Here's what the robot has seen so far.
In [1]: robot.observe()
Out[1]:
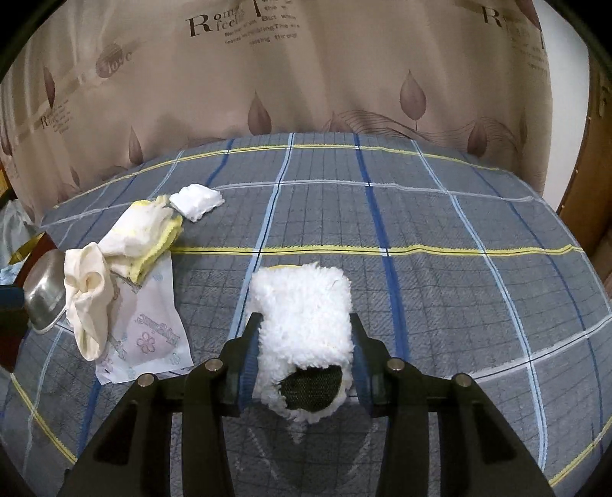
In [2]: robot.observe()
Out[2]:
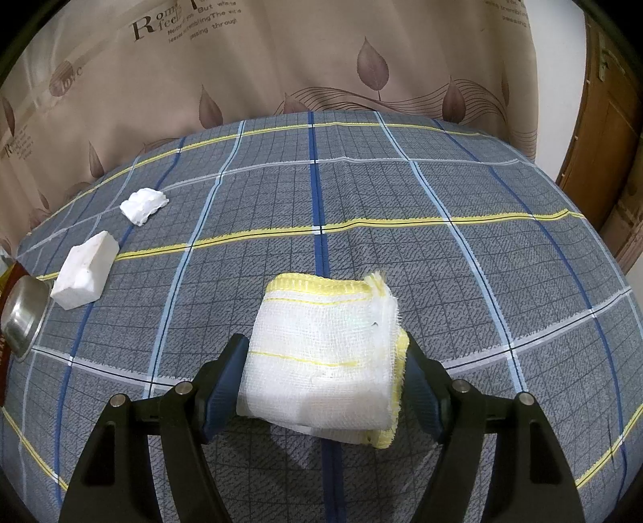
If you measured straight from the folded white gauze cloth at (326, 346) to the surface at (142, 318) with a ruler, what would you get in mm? 125mm.
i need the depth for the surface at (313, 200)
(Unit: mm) 184mm.
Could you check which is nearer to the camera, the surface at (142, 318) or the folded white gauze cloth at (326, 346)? The folded white gauze cloth at (326, 346).
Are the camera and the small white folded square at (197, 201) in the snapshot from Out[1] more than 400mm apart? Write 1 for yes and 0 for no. 0
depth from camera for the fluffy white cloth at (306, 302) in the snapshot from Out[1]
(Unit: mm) 105mm.
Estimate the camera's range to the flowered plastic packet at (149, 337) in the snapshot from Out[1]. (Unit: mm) 126mm.
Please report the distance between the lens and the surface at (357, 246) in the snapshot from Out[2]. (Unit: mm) 150mm.
